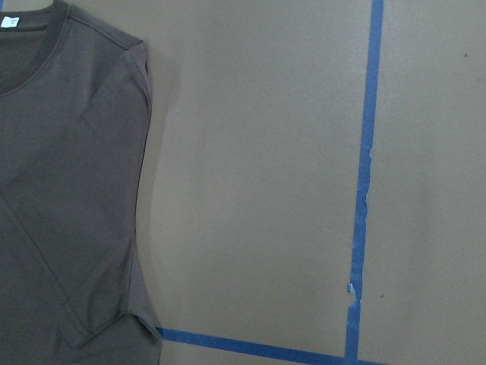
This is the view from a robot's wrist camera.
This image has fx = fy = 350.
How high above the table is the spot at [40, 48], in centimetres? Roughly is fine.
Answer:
0 centimetres
